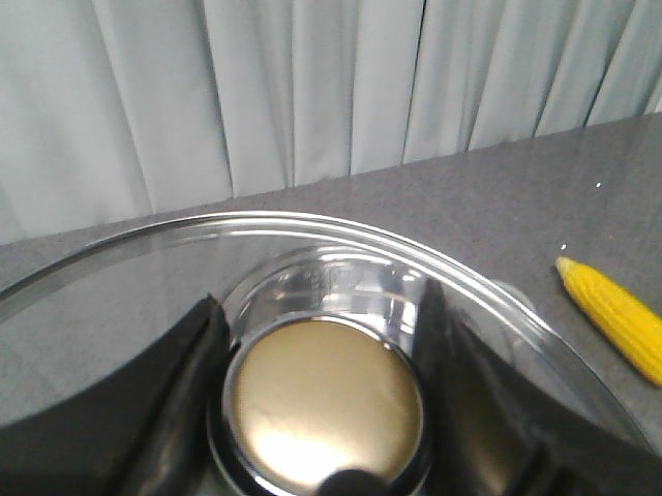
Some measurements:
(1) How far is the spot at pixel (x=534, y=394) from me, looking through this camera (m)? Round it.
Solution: 0.08 meters from the camera.
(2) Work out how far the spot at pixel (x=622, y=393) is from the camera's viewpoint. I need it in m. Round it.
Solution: The depth is 0.50 meters.
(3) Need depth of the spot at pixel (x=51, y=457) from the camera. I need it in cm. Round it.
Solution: Approximately 6 centimeters.
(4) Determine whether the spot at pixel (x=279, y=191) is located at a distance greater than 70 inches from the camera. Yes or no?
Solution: no
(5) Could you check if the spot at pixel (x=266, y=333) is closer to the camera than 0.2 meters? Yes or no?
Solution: yes
